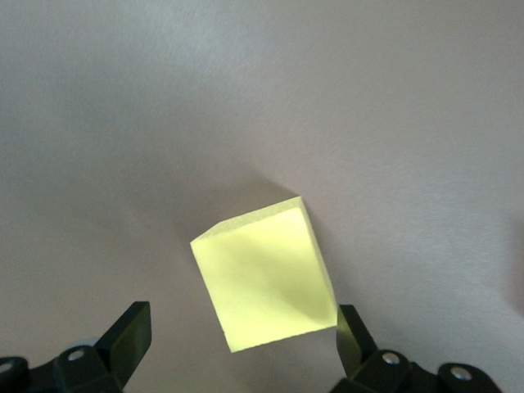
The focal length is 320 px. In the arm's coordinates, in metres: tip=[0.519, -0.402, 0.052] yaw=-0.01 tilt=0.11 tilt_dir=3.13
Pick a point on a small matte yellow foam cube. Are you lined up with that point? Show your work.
Small matte yellow foam cube: pixel (260, 264)
Where the gripper would land: (244, 320)
Offset right in the picture ~ 0.010 m
Offset up in the picture ~ 0.031 m
Picture right, in the arm's axes = (cos(yaw), sin(yaw)) = (cos(-0.01), sin(-0.01)) = (1.000, -0.010)
Picture up, in the arm's axes = (-sin(yaw), cos(yaw)) = (0.010, 1.000)
Move = offset right * picture right + offset up * picture up = 0.010 * (1.000, -0.010) + 0.031 * (0.010, 1.000) = (0.010, 0.031) m
Target = tip + move = (0.519, -0.402) + (0.010, 0.031) = (0.529, -0.371) m
Distance to move = sqrt(0.010**2 + 0.031**2) = 0.033 m
Lined up (within 0.02 m)? 0.033 >= 0.02, so no
